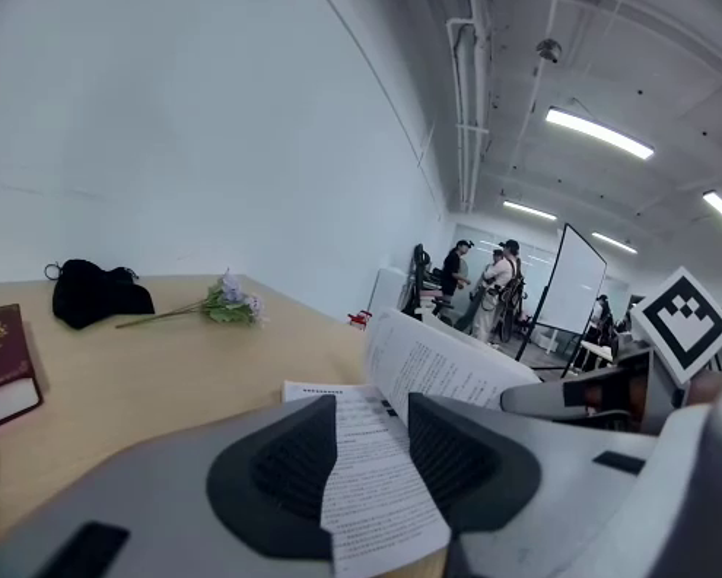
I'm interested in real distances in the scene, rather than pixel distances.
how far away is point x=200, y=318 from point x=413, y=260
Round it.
323 cm
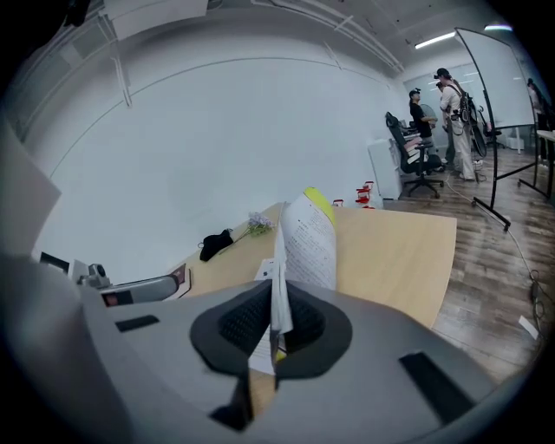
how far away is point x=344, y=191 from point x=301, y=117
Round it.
91 cm
